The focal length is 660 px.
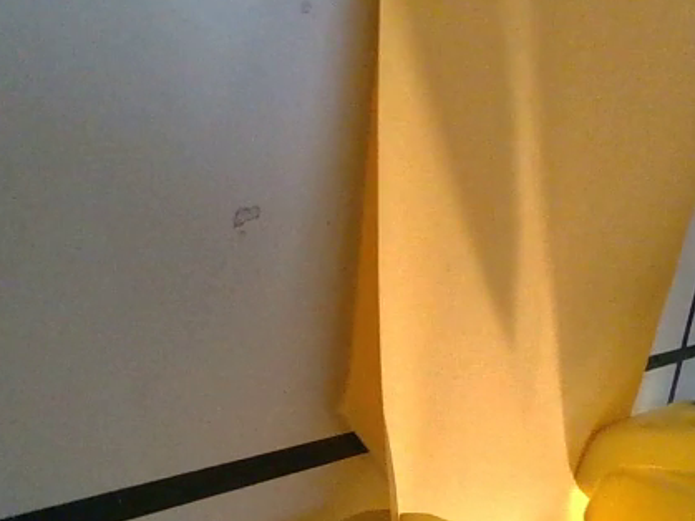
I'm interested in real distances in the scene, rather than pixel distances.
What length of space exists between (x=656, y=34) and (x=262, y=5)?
8.5 cm

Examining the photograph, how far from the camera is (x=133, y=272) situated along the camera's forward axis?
0.214 feet

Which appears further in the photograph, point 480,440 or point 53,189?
point 480,440

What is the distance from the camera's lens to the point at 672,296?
0.157 meters

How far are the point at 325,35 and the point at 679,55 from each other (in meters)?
0.088

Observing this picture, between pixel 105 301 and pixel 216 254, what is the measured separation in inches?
0.49

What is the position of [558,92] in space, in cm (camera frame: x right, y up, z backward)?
(3.3, 2.7, -10.4)

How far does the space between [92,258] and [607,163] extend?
0.306 feet

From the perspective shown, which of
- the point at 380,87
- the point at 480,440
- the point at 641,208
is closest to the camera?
the point at 380,87

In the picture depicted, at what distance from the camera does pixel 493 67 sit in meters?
0.091

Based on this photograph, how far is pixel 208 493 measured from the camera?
7.6 cm

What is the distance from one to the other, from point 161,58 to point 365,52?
2.5cm

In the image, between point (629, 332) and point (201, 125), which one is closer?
point (201, 125)

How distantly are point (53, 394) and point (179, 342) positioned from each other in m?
0.013

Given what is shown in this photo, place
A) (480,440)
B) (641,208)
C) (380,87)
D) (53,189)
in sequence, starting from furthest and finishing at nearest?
(641,208), (480,440), (380,87), (53,189)

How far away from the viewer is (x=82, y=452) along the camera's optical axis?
0.065 metres

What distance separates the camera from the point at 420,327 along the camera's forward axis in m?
0.094

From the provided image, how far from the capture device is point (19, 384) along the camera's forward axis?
6.0cm

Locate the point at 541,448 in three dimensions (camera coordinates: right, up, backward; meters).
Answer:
(0.039, -0.038, -0.128)

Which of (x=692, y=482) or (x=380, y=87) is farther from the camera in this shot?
(x=692, y=482)

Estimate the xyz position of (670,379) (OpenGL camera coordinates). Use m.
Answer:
(0.087, -0.032, -0.169)

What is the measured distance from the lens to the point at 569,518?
0.473ft

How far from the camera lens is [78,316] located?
63mm
